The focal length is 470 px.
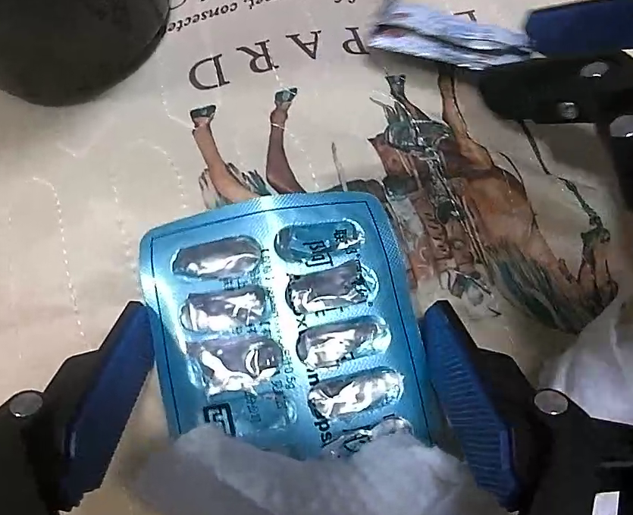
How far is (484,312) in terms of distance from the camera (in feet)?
0.421

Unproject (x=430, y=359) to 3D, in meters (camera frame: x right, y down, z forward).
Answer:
(0.028, 0.026, 0.113)

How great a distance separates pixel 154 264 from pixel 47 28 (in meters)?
0.076

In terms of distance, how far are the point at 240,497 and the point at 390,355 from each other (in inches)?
1.98

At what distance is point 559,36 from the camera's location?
0.431ft

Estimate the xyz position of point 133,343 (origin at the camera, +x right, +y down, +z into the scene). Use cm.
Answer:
(-4.2, 2.1, 10.1)

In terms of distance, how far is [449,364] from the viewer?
0.102 meters

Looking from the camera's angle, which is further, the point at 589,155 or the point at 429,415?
the point at 589,155

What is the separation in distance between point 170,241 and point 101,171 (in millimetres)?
37

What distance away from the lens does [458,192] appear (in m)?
0.137

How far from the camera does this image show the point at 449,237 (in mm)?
134

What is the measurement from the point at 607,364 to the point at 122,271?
0.480 feet

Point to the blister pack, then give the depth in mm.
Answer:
(286,330), 114 mm

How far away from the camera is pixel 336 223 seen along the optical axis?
0.121m

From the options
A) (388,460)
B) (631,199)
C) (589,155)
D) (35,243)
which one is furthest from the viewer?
(589,155)

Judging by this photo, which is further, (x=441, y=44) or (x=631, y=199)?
(x=441, y=44)

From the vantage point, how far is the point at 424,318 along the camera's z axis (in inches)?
4.67

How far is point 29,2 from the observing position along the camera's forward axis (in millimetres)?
94
